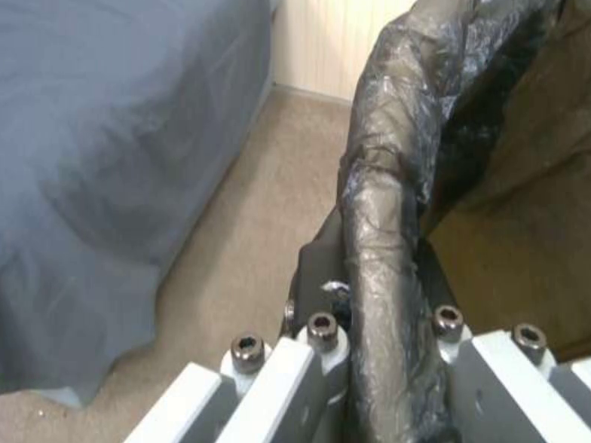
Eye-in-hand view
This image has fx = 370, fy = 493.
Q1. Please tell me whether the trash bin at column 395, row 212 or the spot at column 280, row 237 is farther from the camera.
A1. The spot at column 280, row 237 is more distant.

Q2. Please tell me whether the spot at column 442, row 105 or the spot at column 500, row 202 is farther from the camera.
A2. The spot at column 500, row 202 is more distant.

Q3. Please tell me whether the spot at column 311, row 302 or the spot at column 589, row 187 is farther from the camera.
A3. The spot at column 589, row 187 is more distant.

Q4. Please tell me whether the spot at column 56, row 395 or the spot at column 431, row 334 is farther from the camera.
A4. The spot at column 56, row 395 is more distant.

